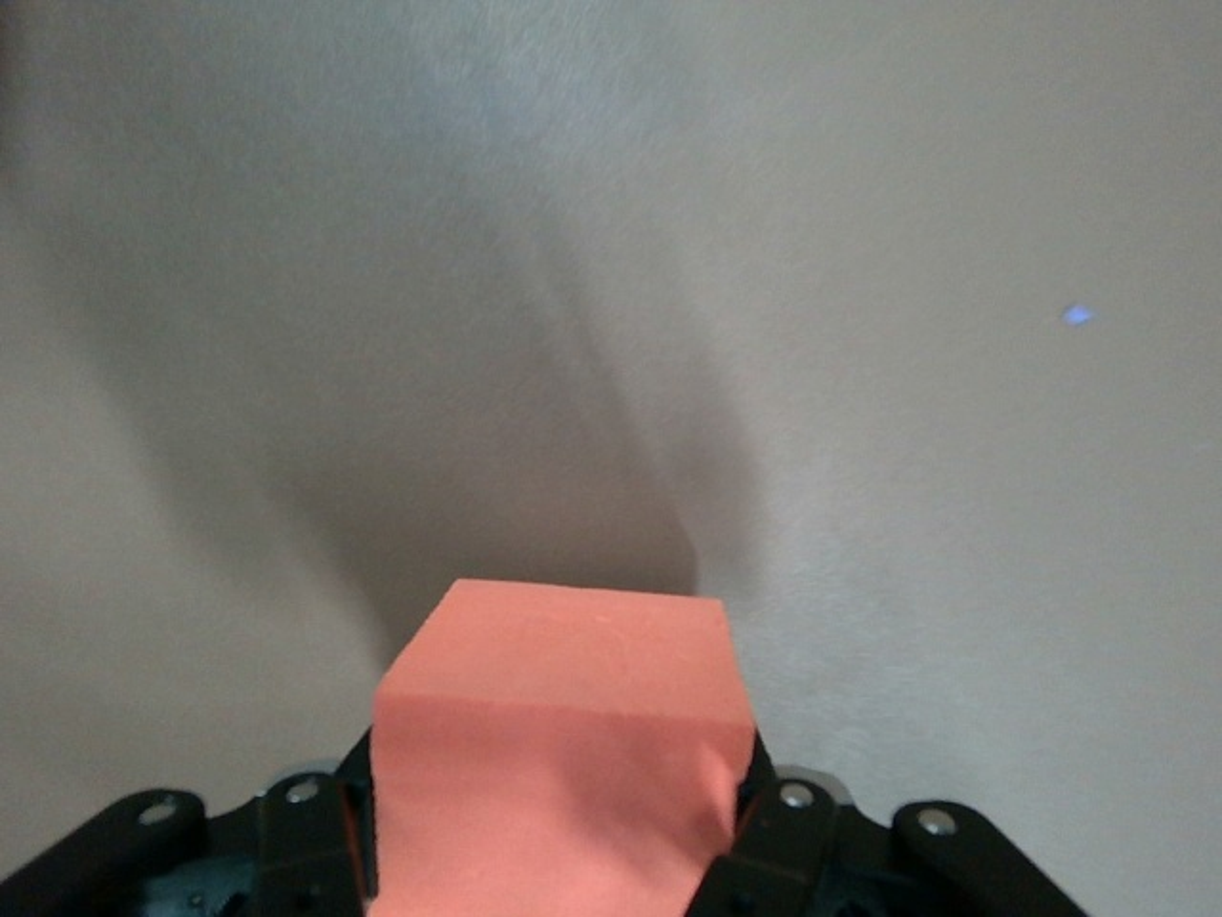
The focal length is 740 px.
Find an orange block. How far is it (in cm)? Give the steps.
Location: (566, 730)
Edges: (373, 748), (751, 752)
Size in the image = √((751 − 373)² + (752 − 748)²) = 378 px
Actual size ≈ 6.0 cm
Distance from the camera = focal length × actual size ÷ size in the image = 740 × 6.0 ÷ 378 = 11.7 cm
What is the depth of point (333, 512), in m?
0.183
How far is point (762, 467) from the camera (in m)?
0.180
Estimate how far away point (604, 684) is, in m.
0.124
